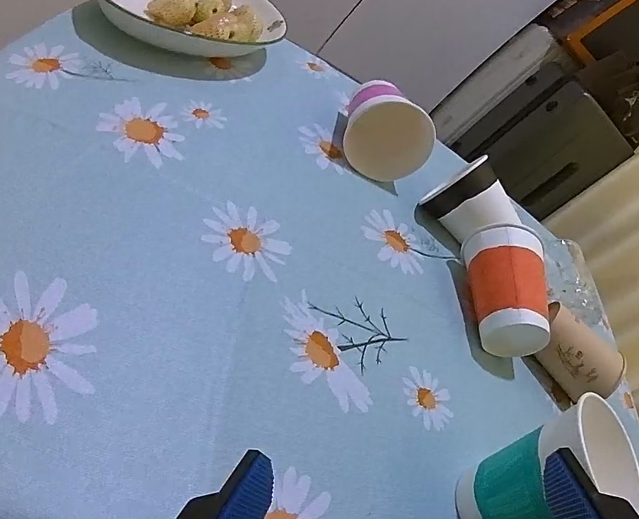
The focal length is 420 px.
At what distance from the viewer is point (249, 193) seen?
0.268 metres

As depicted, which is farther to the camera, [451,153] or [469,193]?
[451,153]

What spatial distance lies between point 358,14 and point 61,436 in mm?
1573

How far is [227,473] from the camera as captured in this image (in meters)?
0.156

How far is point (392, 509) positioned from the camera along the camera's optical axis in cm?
18.1

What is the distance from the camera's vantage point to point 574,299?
350 millimetres

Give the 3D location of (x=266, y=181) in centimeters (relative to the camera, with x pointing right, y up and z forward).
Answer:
(-3.7, 5.3, 28.5)

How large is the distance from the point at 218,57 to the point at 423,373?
0.321 m

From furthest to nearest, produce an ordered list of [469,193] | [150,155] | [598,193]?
[598,193]
[469,193]
[150,155]

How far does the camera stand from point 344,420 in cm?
20.3

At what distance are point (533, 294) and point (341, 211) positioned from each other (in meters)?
0.155

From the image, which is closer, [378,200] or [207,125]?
[207,125]

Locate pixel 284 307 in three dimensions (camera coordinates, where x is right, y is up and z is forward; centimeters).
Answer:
(-1.9, -2.5, 22.8)

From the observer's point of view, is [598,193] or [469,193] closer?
[469,193]

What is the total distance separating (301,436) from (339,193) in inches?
7.57

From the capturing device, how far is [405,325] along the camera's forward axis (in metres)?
0.272

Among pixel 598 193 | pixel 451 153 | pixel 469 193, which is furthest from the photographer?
pixel 598 193

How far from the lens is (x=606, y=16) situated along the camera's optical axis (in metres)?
0.953

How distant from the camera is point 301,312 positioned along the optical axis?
233 millimetres

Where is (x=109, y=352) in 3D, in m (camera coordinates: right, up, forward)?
(-0.091, -0.034, 0.162)

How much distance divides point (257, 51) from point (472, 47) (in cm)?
129.5

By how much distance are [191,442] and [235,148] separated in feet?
0.654

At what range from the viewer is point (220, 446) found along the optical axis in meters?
0.163
